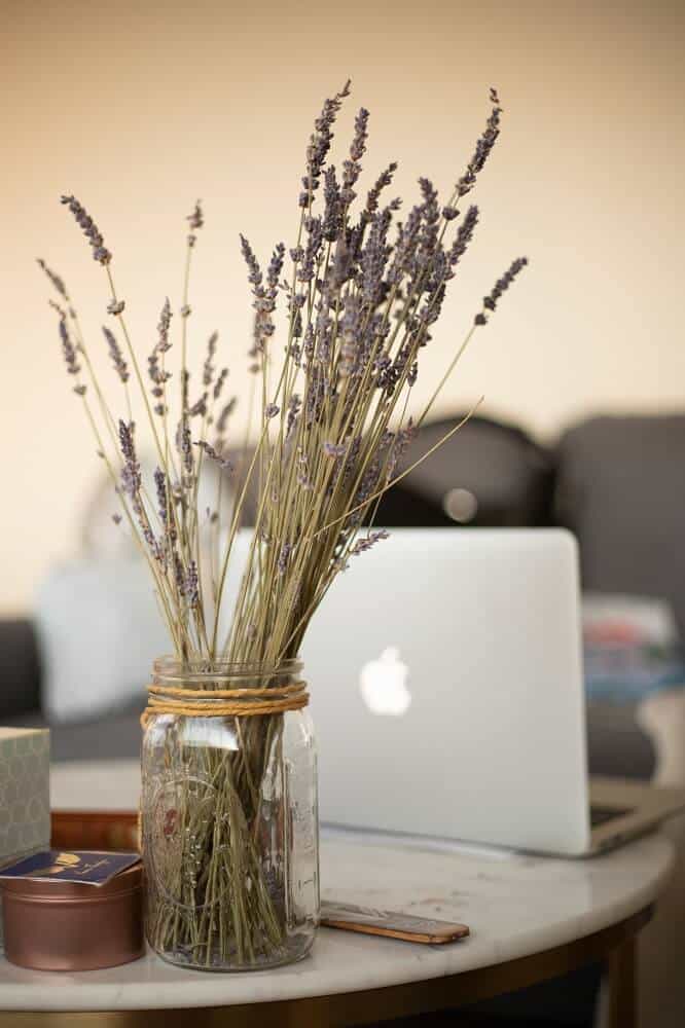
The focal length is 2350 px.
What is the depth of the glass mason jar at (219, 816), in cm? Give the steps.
Edges: (227, 666), (227, 971)
Actual size ≈ 15.9 cm
Apparent size = 971 − 666 = 305 px
Depth = focal length × actual size ÷ apparent size = 2350 × 15.9 ÷ 305 = 122.5 cm
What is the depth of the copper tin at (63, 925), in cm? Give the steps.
Edges: (0, 912), (143, 912)
Actual size ≈ 7.6 cm
Apparent size = 143 − 0 = 143 px
Depth = focal length × actual size ÷ apparent size = 2350 × 7.6 ÷ 143 = 124.9 cm
